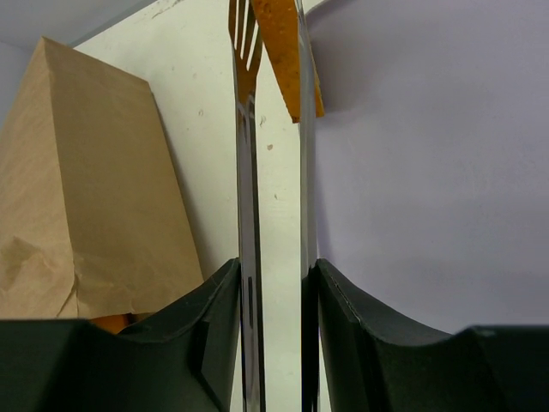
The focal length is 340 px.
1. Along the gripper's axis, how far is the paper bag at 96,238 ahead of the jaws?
About 6.6 cm.
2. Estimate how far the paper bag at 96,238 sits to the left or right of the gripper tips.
Left by 14.0 cm.
